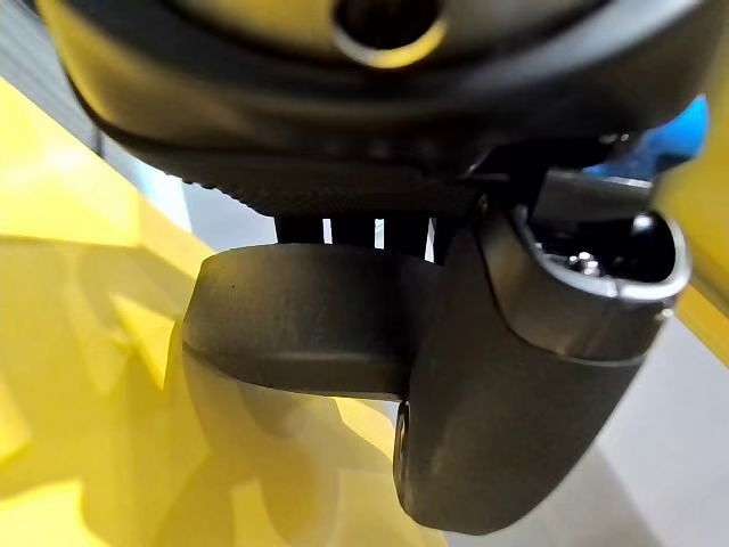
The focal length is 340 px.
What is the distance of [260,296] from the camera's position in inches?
3.69

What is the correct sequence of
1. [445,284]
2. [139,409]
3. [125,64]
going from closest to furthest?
[125,64], [445,284], [139,409]

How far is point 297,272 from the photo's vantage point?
94 millimetres

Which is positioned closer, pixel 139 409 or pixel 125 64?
pixel 125 64

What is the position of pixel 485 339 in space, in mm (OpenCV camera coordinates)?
(17, 9, 58)

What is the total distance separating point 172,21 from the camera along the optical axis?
0.039m

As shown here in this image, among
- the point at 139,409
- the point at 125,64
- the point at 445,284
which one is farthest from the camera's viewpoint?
the point at 139,409

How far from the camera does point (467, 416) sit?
6.5 cm

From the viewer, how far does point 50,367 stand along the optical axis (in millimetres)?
78

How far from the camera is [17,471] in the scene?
0.062 m

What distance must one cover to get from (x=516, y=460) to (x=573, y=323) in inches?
1.37

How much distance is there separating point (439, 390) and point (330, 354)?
1.12 inches

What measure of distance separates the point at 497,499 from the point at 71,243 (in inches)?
5.31

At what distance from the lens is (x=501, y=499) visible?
77 mm

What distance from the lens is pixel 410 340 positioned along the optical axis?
0.084 meters

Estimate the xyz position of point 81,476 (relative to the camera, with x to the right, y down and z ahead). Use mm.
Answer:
(-62, 40, 71)

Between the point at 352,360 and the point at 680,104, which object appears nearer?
the point at 680,104

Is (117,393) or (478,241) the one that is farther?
(117,393)

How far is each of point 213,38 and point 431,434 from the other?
2.94 inches

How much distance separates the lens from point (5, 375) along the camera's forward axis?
0.228 ft

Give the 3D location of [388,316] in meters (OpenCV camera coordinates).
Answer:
(0.002, 0.008, 0.087)

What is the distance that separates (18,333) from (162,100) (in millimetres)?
71

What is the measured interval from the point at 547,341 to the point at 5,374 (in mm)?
104
